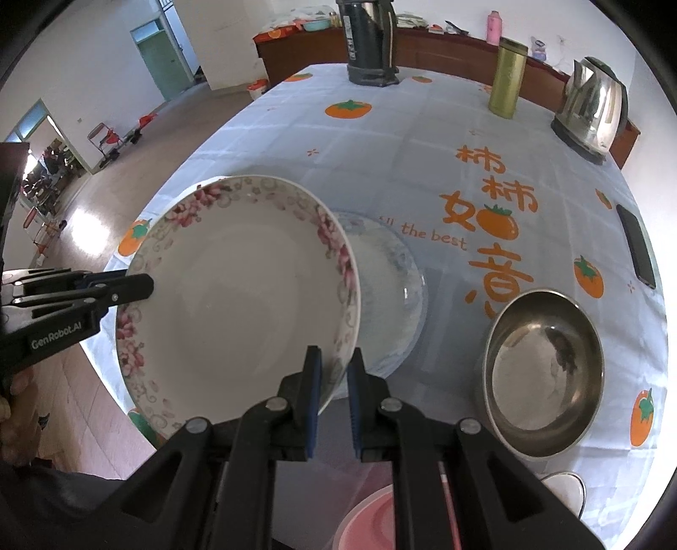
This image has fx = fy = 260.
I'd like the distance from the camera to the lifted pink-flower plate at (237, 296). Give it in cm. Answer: 16.1 cm
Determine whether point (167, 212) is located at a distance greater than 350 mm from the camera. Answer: no
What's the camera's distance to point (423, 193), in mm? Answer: 285 mm
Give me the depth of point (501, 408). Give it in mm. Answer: 153 mm
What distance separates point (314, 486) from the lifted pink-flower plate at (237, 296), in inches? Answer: 6.6 in
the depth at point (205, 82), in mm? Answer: 3719 mm
